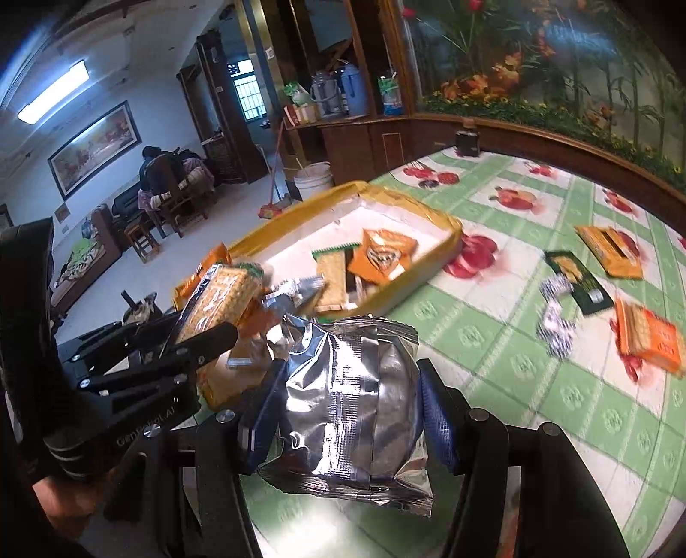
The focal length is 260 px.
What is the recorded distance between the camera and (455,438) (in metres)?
0.065

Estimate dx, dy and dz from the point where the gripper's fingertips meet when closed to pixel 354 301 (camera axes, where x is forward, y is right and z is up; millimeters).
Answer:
(96, 3, 31)

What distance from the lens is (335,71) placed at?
50.94 inches

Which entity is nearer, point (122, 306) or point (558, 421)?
point (558, 421)

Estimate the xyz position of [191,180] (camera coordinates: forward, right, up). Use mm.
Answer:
(2445, -1843, 1338)

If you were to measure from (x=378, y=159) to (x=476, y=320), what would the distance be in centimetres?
142.9

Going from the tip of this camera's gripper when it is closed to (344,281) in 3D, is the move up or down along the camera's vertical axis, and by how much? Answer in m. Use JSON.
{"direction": "up", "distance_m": 0.049}

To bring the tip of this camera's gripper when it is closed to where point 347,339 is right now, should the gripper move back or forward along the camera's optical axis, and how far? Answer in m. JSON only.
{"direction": "back", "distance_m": 0.025}

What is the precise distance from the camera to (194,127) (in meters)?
3.431

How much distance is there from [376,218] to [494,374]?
9.94 inches

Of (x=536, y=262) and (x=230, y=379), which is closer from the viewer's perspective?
(x=230, y=379)

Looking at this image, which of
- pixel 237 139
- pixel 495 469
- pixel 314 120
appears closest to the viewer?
pixel 495 469

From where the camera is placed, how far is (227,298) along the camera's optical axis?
6.42 inches

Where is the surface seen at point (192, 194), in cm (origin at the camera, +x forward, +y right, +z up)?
(258.8, -188.9, 121.4)

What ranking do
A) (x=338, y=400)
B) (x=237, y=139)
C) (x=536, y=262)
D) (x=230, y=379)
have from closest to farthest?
1. (x=338, y=400)
2. (x=230, y=379)
3. (x=536, y=262)
4. (x=237, y=139)

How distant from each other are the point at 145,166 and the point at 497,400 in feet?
11.056

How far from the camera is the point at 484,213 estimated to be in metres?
0.322

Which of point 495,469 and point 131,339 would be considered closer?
point 495,469

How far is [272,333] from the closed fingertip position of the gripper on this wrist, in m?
0.101

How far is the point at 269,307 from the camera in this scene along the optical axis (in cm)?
22.7

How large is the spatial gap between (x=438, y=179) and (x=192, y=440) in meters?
0.477

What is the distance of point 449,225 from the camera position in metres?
0.266

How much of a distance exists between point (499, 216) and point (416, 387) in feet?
1.032

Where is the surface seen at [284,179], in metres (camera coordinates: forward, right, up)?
(2.351, -0.645, 1.136)

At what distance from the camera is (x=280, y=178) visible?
94.77 inches

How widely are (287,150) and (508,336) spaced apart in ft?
7.677

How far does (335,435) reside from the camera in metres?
0.085
